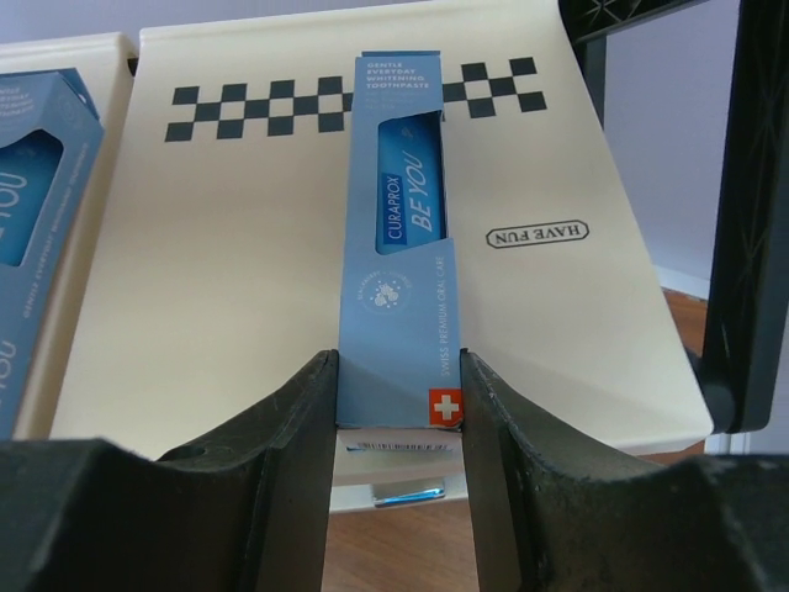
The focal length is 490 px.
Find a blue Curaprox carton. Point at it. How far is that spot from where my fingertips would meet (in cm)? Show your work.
Where the fingertips would meet: pixel (399, 362), depth ~ 14.9 cm
Blue Curaprox carton: pixel (398, 395), depth ~ 13.2 cm
Forward = object depth - fingertip depth = 13.2 - 14.9 = -1.7 cm
Right of the fingertips ~ 0.0 cm
Down from the fingertips ~ 0.7 cm
Distance = sqrt(forward**2 + right**2 + down**2) = sqrt((-1.7)**2 + 0.0**2 + 0.7**2) = 1.8 cm
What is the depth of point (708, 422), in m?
0.16
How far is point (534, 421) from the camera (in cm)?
9.0
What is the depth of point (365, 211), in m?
0.16
